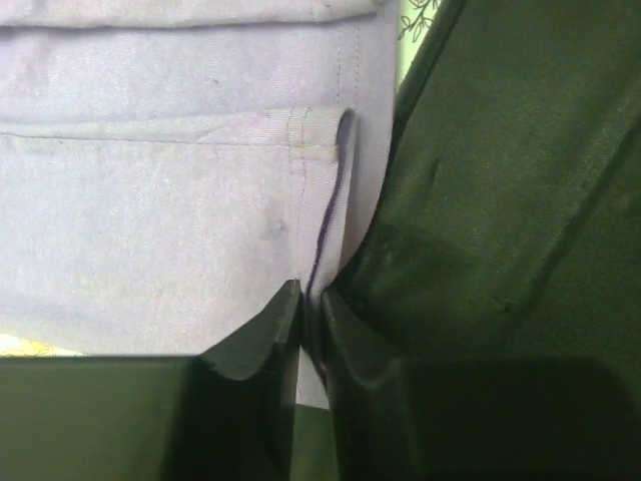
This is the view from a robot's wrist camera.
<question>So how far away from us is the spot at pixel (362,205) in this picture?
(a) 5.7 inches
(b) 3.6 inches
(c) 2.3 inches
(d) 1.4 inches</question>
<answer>a</answer>
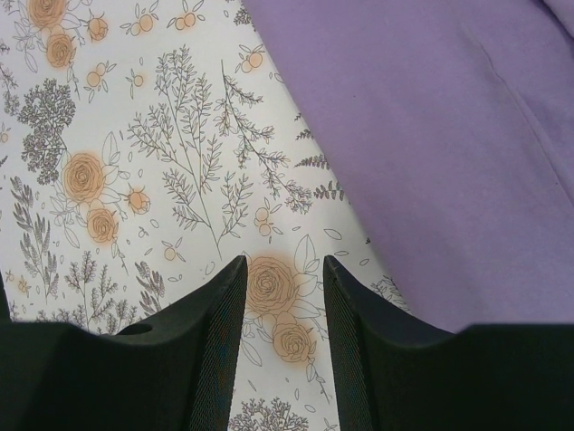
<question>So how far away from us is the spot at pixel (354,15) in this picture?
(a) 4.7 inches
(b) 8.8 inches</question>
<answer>b</answer>
